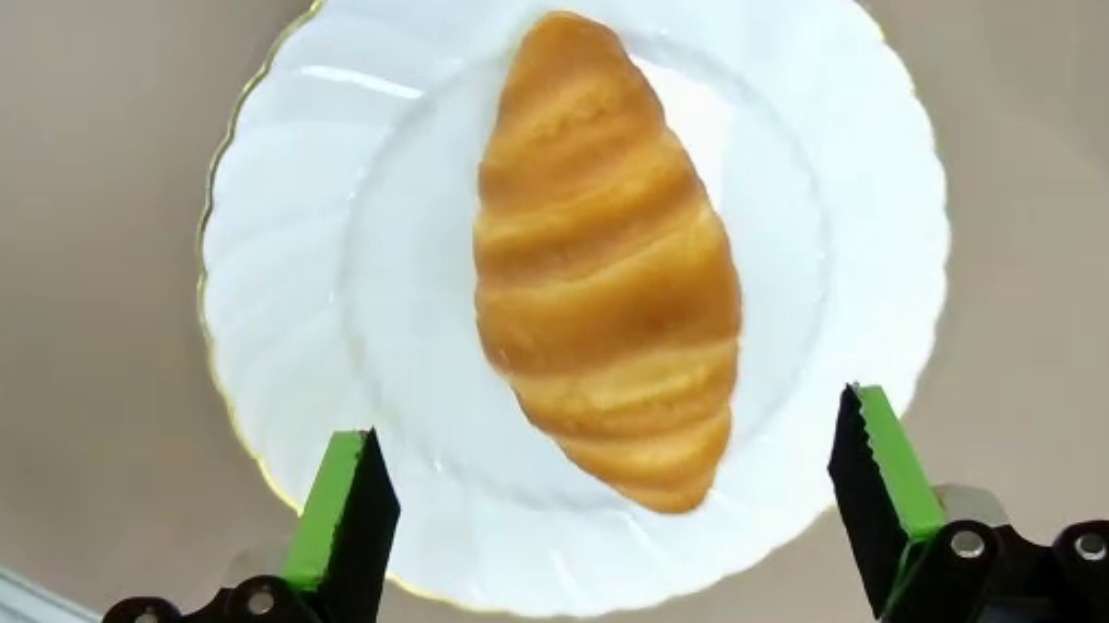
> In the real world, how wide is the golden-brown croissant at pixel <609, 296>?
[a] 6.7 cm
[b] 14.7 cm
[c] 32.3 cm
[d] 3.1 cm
a
